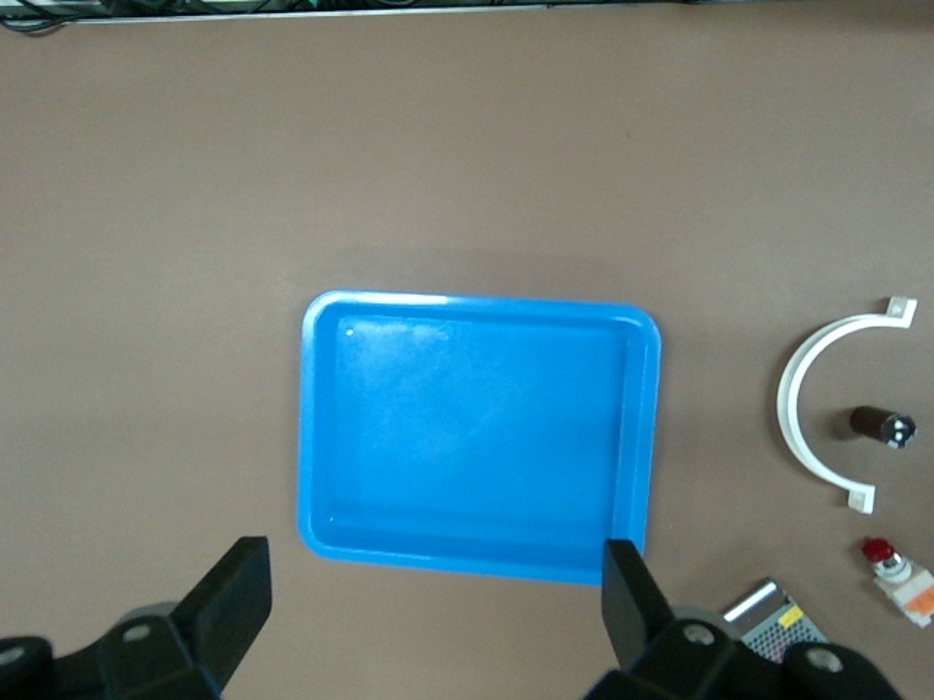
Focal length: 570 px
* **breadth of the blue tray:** 33.4 centimetres
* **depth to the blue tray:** 56.0 centimetres
